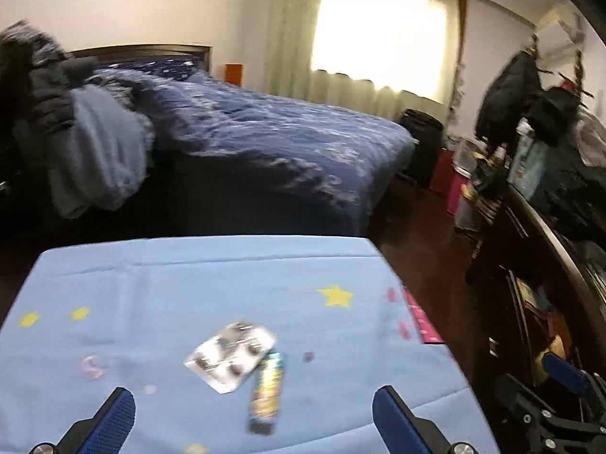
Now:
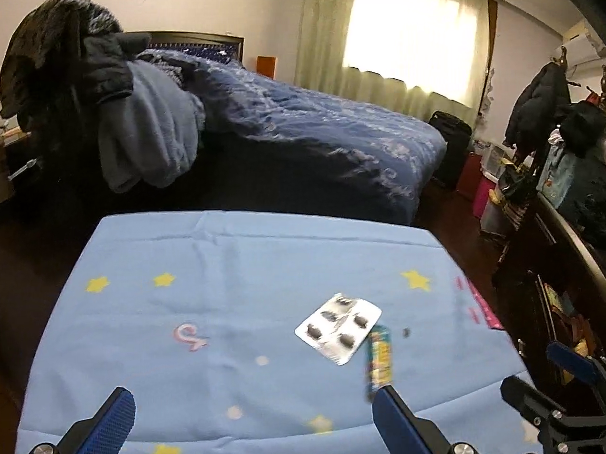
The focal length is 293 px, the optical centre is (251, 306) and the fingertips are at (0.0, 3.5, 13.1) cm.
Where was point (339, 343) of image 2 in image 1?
[227, 372]
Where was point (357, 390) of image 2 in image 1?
[238, 419]
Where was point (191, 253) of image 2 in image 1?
[108, 285]
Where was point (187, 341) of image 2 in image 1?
[90, 371]
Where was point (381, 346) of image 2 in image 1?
[270, 374]
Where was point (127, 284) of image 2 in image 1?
[51, 318]
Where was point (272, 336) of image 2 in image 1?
[163, 365]
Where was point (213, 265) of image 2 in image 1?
[124, 296]
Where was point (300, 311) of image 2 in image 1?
[194, 340]
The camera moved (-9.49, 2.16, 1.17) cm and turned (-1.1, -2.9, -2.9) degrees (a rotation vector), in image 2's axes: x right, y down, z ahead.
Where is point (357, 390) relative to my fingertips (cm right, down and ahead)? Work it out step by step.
Same point in image 1: (238, 419)
Lens distortion: too large to triangulate
Depth by eye ≈ 23.4 cm
Right of the camera ≈ 9.1 cm
Down from the camera ≈ 7.3 cm
From the fingertips = (right, down, depth) - fingertips = (9.1, 7.3, 23.4) - (0.0, 3.5, 13.1) = (9.1, 3.8, 10.3) cm
Between the fingers? no
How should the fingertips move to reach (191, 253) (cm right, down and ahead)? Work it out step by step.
Same point in image 1: (108, 285)
Lens distortion: too large to triangulate
Depth by eye ≈ 34.4 cm
Right of the camera ≈ -7.2 cm
Down from the camera ≈ -6.3 cm
From the fingertips = (right, down, depth) - fingertips = (-7.2, -6.3, 34.4) - (0.0, 3.5, 13.1) = (-7.2, -9.8, 21.3) cm
Between the fingers? no
